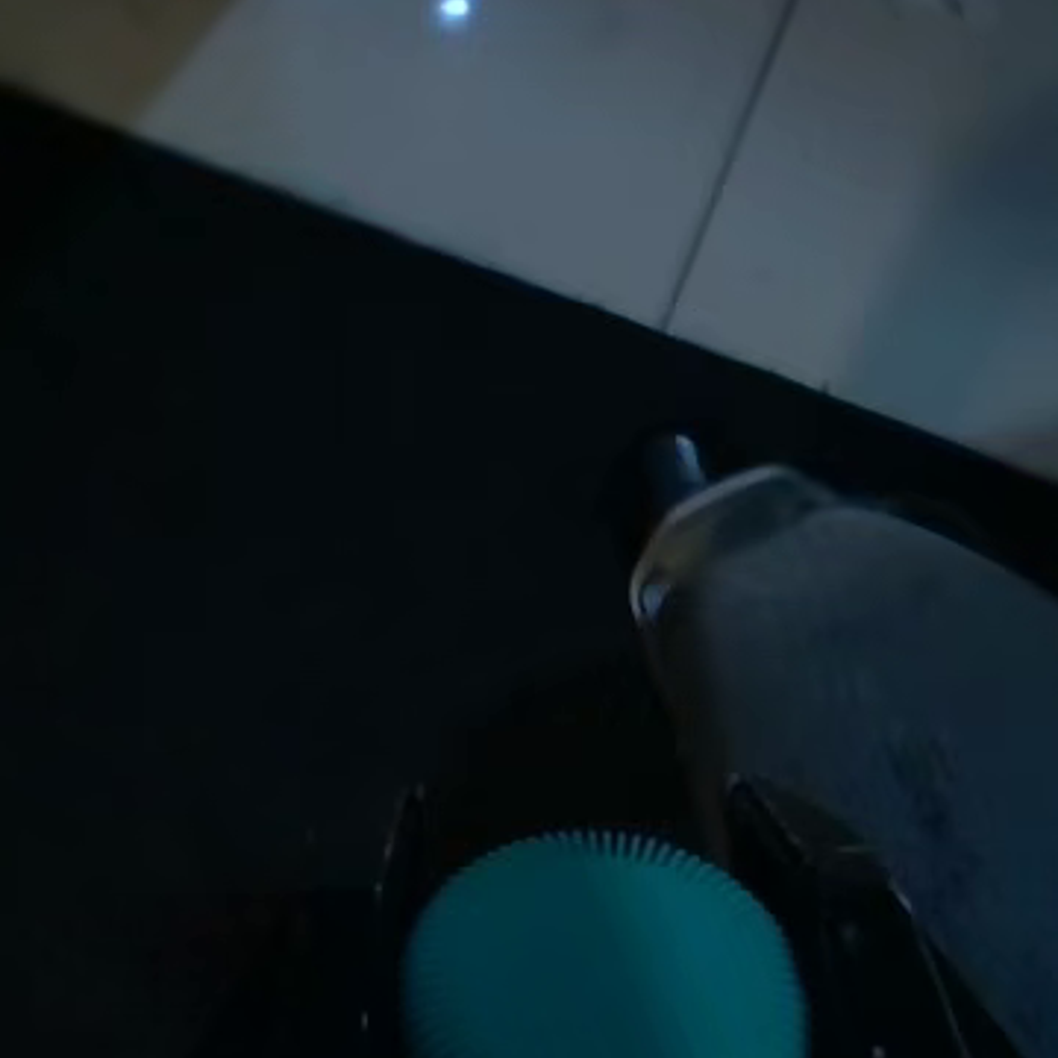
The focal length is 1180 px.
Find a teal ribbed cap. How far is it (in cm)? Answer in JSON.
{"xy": [601, 994], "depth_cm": 7.6}
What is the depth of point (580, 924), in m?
0.080
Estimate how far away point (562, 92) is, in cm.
57.1
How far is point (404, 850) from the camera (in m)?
0.092
